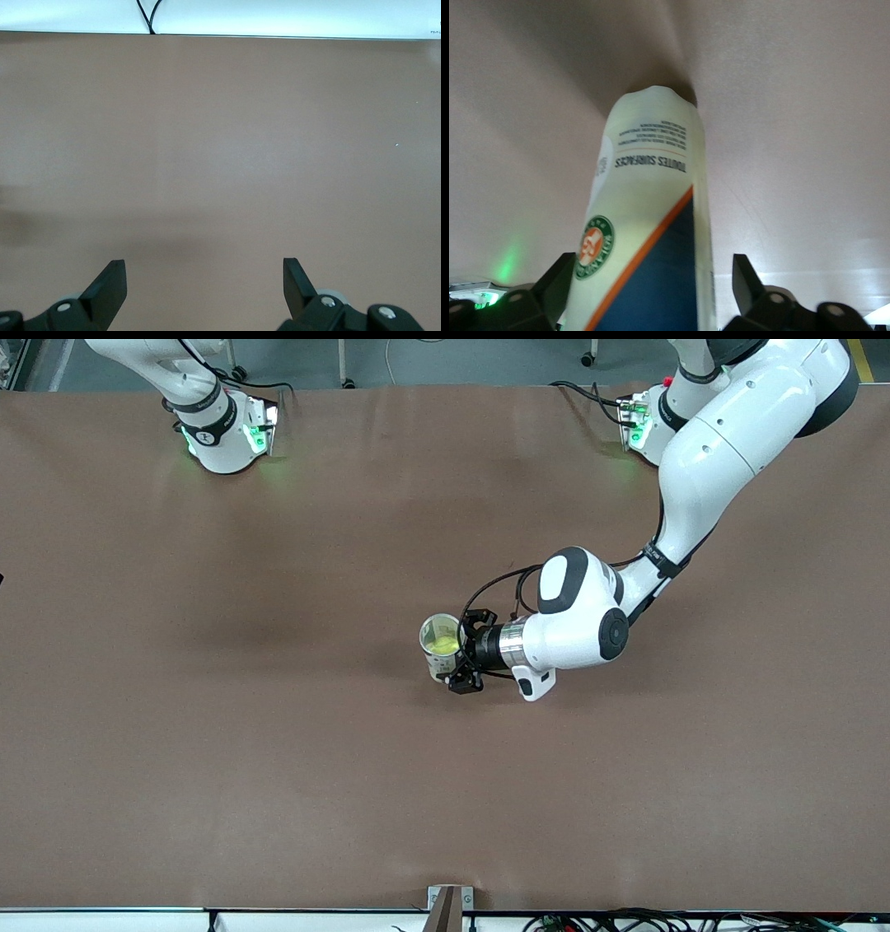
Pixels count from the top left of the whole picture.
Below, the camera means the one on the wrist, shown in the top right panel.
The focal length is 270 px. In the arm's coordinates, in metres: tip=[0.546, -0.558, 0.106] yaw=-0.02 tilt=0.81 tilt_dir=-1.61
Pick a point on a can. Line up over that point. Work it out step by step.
Can: at (649, 228)
Spot straight below the gripper: (661, 137)
Gap right in the picture: about 0.001 m
Gap up in the picture: about 0.058 m, ignoring height (the point only appears below the landing spot because of the viewpoint)
Picture right, in the arm's axes = (cos(yaw), sin(yaw)) = (cos(-0.02), sin(-0.02)) = (1.000, -0.020)
Picture up, in the arm's axes = (-sin(yaw), cos(yaw)) = (0.020, 1.000)
Move = gap right * picture right + gap up * picture up = 0.001 * (1.000, -0.020) + 0.058 * (0.020, 1.000) = (0.002, 0.058) m
Goal = tip + move = (0.546, -0.558) + (0.002, 0.058) = (0.548, -0.500) m
Distance to move = sqrt(0.002^2 + 0.058^2) = 0.058 m
Lined up before moving (within 0.02 m)? 0.058 >= 0.02, so no
